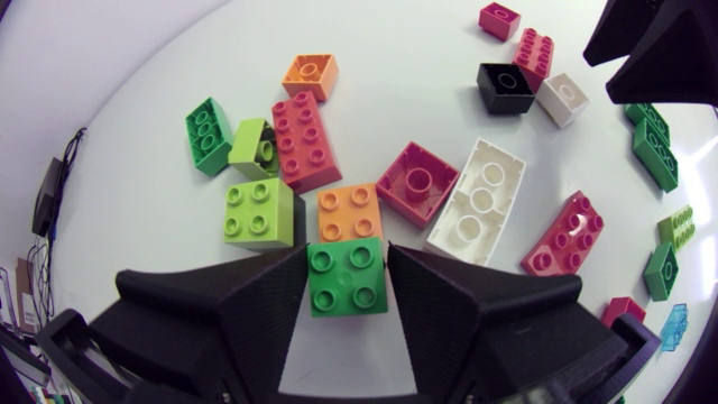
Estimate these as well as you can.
Query: Which is closer: the magenta brick at pixel x=417, y=183, the spot at x=419, y=304?
Result: It's the spot at x=419, y=304.
Query: How far apart are the white brick at pixel x=477, y=208 and the magenta brick at pixel x=417, y=183 in real space, point to point? A rough figure will do.
Result: ~34 mm
Query: Can you measure the spot at x=346, y=181 to the lime brick at pixel x=258, y=211? A rough figure will do.
Result: Approximately 58 mm.
